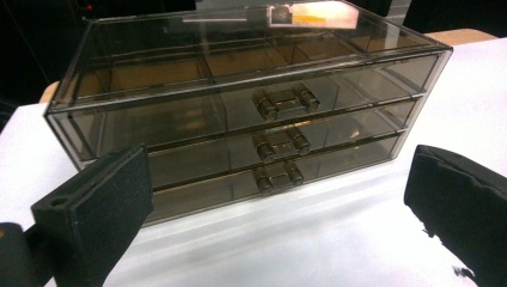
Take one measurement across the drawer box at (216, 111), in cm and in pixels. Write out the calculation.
Physical size ≈ 23.4 cm
Edge pixels: (50, 126), (427, 94)
Apparent size = √((427 − 50)² + (126 − 94)²) = 378 px
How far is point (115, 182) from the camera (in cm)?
6.8
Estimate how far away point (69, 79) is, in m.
0.14
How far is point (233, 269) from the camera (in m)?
0.16
